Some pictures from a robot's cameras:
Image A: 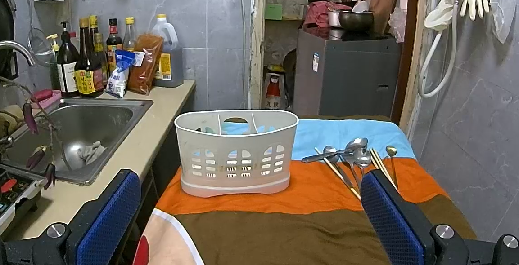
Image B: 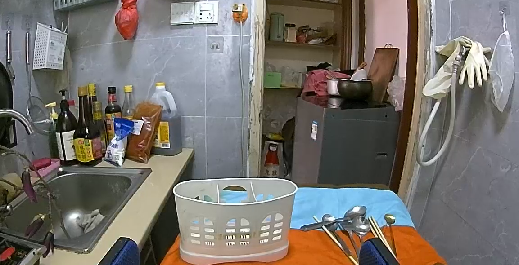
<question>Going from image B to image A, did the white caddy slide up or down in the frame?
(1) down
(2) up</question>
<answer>2</answer>
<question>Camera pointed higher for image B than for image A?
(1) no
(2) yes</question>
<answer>2</answer>
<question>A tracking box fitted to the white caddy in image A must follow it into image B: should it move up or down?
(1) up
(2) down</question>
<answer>2</answer>
